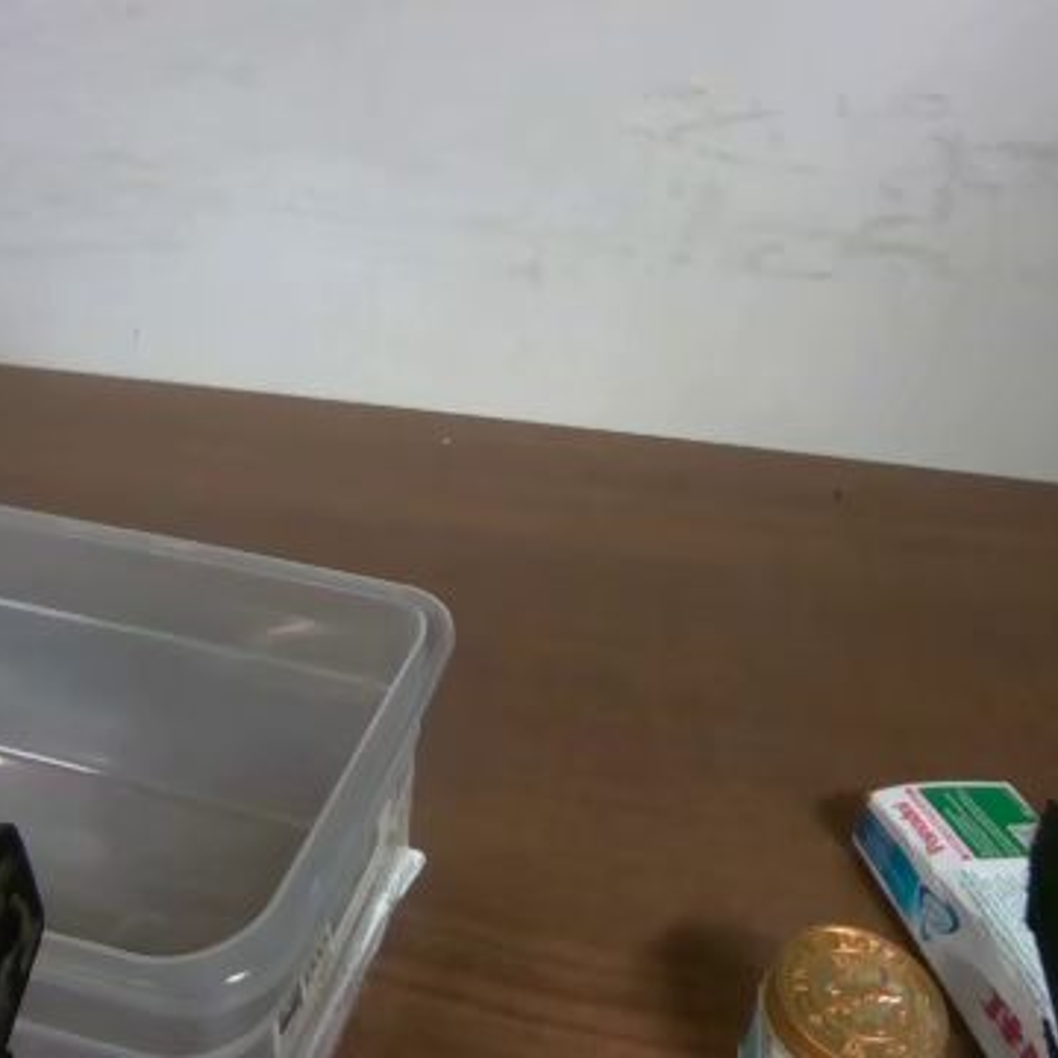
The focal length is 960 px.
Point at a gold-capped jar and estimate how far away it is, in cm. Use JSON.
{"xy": [850, 1003], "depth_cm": 21.9}
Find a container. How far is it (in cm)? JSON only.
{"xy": [133, 692], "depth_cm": 30.8}
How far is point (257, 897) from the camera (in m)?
0.293
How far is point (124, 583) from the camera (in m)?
0.288
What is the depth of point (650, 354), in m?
0.608
